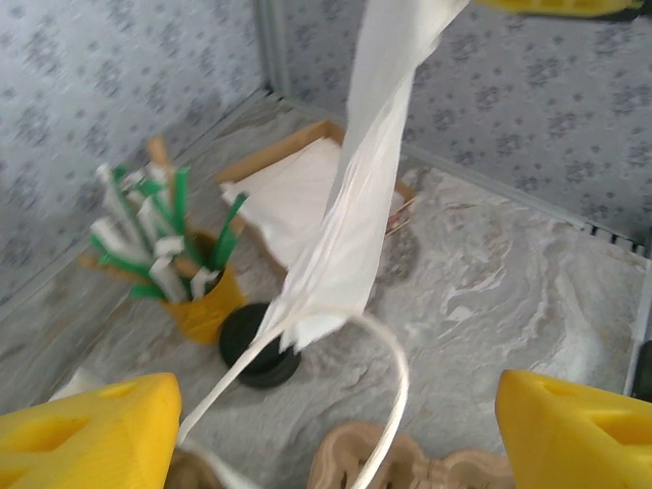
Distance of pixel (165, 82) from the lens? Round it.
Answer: That's 62 cm.
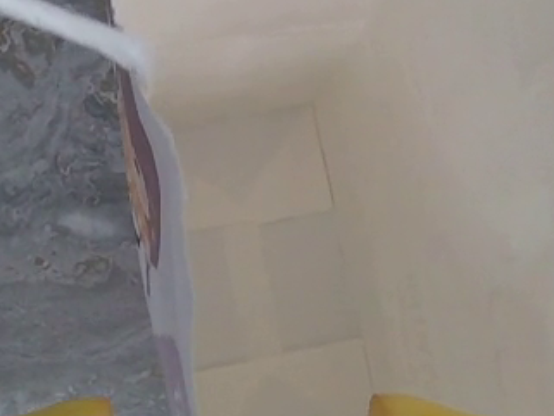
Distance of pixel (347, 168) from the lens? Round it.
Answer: That's 35 cm.
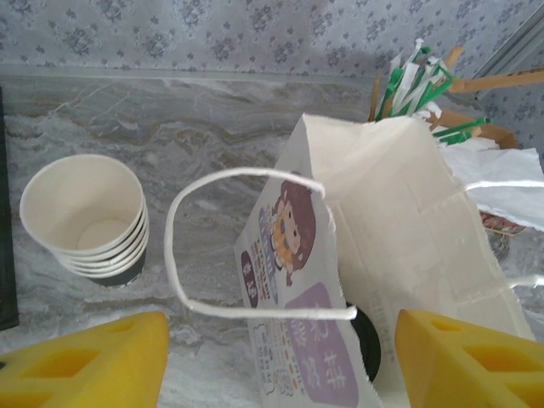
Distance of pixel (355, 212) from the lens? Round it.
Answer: That's 38 cm.
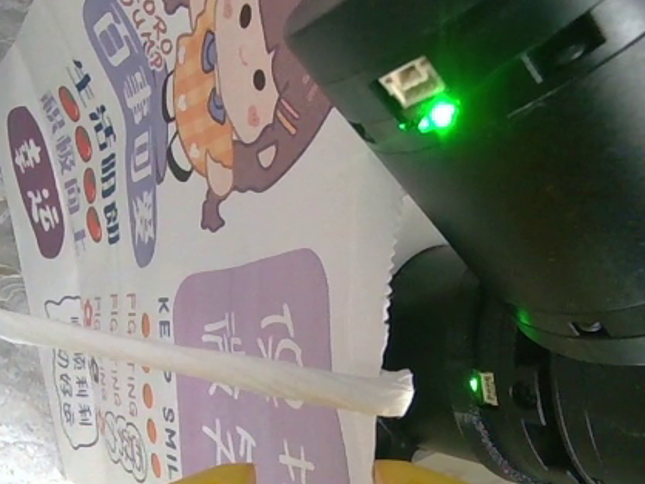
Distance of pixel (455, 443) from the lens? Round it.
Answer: That's 14 cm.
